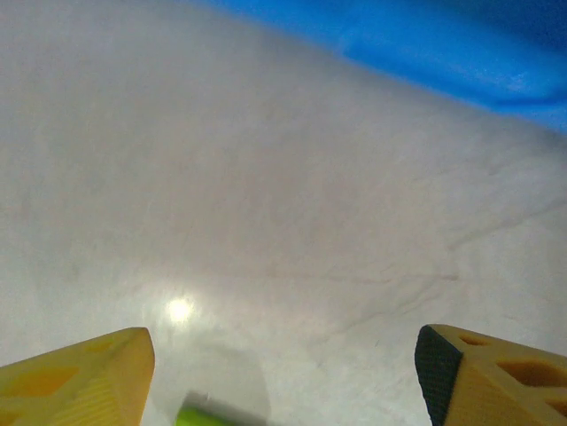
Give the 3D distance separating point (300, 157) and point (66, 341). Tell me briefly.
Just about 6.8 inches.
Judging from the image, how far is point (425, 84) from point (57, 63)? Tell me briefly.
Around 6.7 inches, point to point.
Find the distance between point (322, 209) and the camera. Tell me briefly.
Roughly 7.0 inches.
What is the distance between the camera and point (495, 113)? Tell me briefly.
About 6.5 inches from the camera.
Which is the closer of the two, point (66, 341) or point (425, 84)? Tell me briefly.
Closer: point (425, 84)
